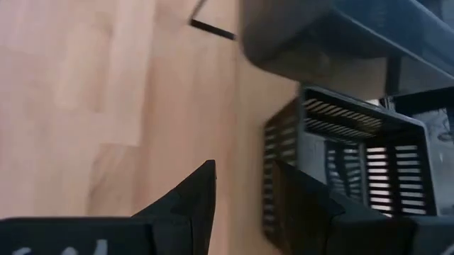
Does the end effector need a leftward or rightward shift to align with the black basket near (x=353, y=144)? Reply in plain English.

It's right for the black basket near (x=353, y=144).

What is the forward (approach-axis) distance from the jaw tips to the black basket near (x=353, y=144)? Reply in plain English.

131 mm forward.

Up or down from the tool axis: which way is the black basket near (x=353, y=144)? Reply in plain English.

Go down.

